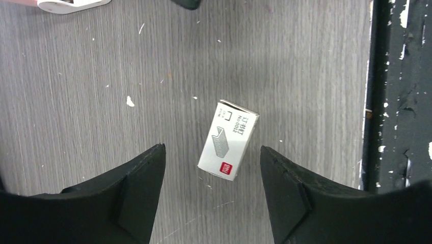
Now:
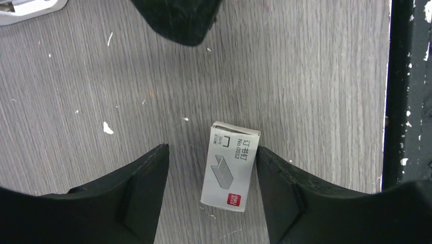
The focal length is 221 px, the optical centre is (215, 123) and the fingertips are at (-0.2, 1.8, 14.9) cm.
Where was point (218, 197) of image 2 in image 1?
[213, 164]
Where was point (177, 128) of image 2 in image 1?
[186, 105]
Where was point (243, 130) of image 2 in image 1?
[243, 109]
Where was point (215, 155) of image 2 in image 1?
[217, 126]
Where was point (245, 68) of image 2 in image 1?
[247, 57]
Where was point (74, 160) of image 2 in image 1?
[99, 127]
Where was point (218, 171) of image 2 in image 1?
[217, 140]
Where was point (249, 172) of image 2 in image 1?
[243, 145]
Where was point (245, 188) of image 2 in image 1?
[238, 159]
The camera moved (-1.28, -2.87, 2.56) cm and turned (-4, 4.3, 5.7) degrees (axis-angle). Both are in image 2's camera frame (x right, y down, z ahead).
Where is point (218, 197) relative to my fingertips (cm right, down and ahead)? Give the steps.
In image 1: (213, 164)
Lens distortion: small
Corrected for the turn = (213, 164) rotated by (4, -4.3, -5.7) degrees = (200, 149)
Shift in y = 149 − 197 = -48 px
Pixels from centre = 149 − 123 = 26 px
Depth = (focal length × move down − pixels from centre × move ahead) ÷ shift = (221 × (-2.87) − 26 × 2.56) ÷ (-48) = (-634.27 − 66.56) ÷ (-48) = -700.83 ÷ (-48) = 14.6 cm
Right of the camera = (x − centre x) × depth ÷ focal length = (218 − 215) × 14.6 ÷ 221 = 0.2 cm
Down from the camera = (y − centre y) × depth ÷ focal length = (197 − 123) × 14.6 ÷ 221 = 4.9 cm
Offset = (right, down, depth) − fingertips = (0.2, 4.9, 14.6) − (-0.2, 1.8, 14.9) = (0.4, 3.1, -0.3) cm
Is that point where the fingertips would close? maybe
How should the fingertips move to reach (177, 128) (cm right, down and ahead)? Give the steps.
In image 1: (186, 105)
Lens distortion: small
Corrected for the turn = (186, 105) rotated by (4, -4.3, -5.7) degrees = (166, 93)
Shift in y = 93 − 128 = -35 px
Pixels from centre = 93 − 123 = -30 px
Depth = (focal length × move down − pixels from centre × move ahead) ÷ shift = (221 × (-2.87) − (-30) × 2.56) ÷ (-35) = (-634.27 − (-76.8)) ÷ (-35) = -557.47 ÷ (-35) = 15.9 cm
Right of the camera = (x − centre x) × depth ÷ focal length = (177 − 215) × 15.9 ÷ 221 = -2.7 cm
Down from the camera = (y − centre y) × depth ÷ focal length = (128 − 123) × 15.9 ÷ 221 = 0.4 cm
Offset = (right, down, depth) − fingertips = (-2.7, 0.4, 15.9) − (-0.2, 1.8, 14.9) = (-2.5, -1.4, 1.0) cm
Is that point where the fingertips would close? no
